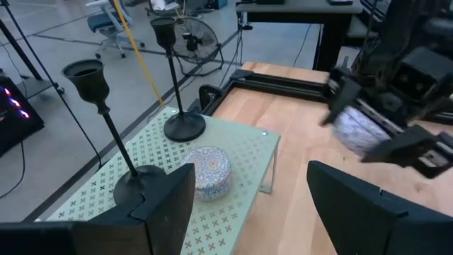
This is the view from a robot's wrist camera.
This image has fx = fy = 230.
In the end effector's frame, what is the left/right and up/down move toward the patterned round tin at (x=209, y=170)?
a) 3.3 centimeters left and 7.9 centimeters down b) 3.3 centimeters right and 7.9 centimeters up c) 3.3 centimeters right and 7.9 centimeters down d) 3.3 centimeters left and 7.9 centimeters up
a)
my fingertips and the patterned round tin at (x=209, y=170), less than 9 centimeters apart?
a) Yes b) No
b)
